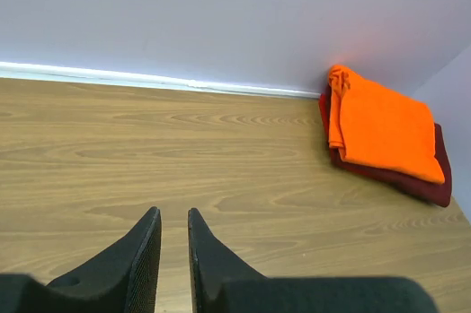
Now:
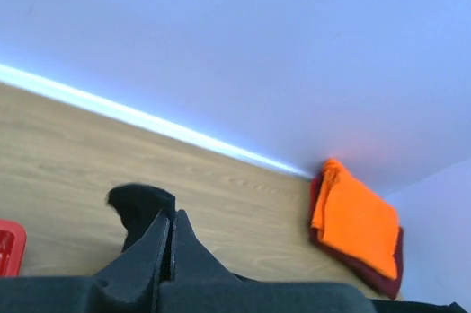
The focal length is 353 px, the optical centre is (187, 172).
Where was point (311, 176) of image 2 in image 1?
[317, 91]
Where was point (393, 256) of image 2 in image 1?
[435, 157]
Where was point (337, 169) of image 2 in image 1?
[344, 75]
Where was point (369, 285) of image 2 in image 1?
[415, 197]
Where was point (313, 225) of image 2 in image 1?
[331, 145]
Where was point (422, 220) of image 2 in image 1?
[460, 108]
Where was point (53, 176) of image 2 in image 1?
[5, 162]
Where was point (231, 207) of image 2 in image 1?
[229, 148]
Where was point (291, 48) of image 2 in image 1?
out of view
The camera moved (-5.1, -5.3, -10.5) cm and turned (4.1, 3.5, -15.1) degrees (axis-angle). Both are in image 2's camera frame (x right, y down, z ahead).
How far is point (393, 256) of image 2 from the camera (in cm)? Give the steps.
Match in image 1: (435, 157)
Lens distortion: small
Without the rotation = (435, 157) rotated by (-4.1, -3.5, 15.1) degrees = (398, 242)
Disparity in y = 242 - 256 = -14 px
Pixels from centre = 242 - 172 = 70 px
Depth = (focal length * move down - pixels from centre * move ahead) / disparity = (353 * (-5.3) - 70 * (-10.5)) / (-14) = (-1870.9 - (-735)) / (-14) = -1135.9 / (-14) = 81.1 cm
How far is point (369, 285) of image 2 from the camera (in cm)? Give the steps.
Match in image 1: (415, 197)
Lens distortion: small
Without the rotation = (415, 197) rotated by (-4.1, -3.5, 15.1) degrees = (371, 276)
Disparity in y = 276 - 285 = -9 px, too small to triangulate
Depth by eye ≈ 80.7 cm
